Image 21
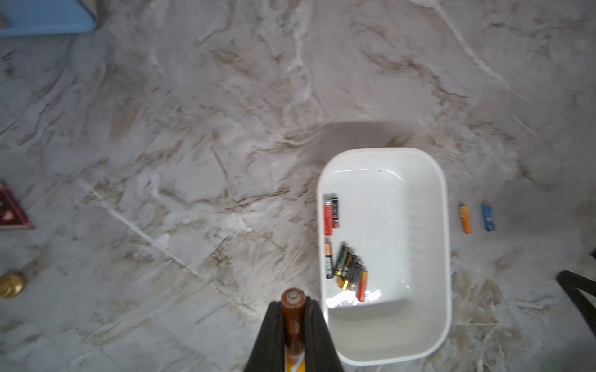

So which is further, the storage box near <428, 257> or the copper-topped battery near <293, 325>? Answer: the storage box
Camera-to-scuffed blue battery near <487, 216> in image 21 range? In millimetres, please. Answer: 347 millimeters
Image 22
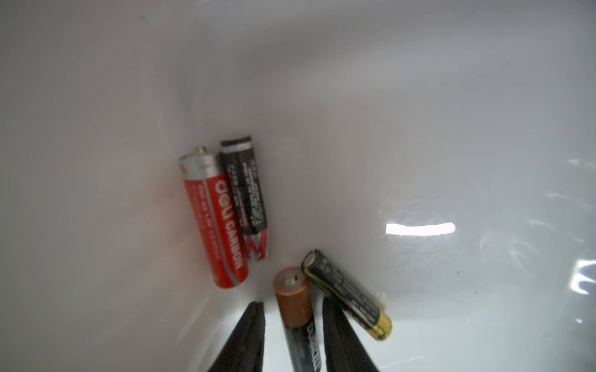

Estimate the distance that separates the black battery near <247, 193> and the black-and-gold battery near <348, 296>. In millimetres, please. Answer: 53 millimeters
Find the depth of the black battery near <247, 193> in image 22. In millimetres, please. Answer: 71 millimeters
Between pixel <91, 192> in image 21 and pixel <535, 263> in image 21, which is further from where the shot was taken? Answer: pixel <535, 263> in image 21
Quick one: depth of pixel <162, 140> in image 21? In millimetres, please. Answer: 293 millimeters
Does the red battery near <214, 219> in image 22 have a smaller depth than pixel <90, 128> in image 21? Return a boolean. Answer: true
